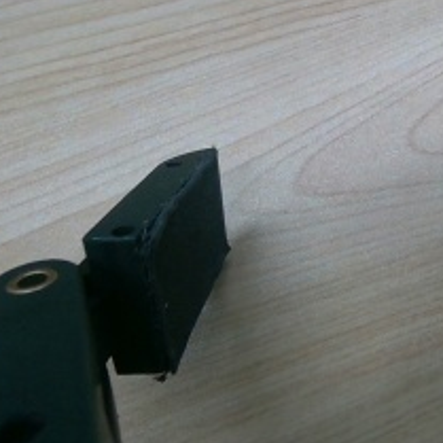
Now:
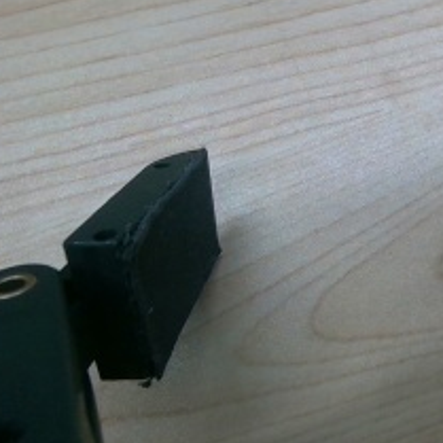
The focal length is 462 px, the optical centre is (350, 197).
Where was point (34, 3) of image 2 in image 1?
out of view
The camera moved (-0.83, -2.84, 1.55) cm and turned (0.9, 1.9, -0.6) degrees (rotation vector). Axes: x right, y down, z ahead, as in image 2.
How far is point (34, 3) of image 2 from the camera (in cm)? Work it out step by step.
Match in image 1: out of view, so can't triangulate
Depth ≈ 13.3 cm
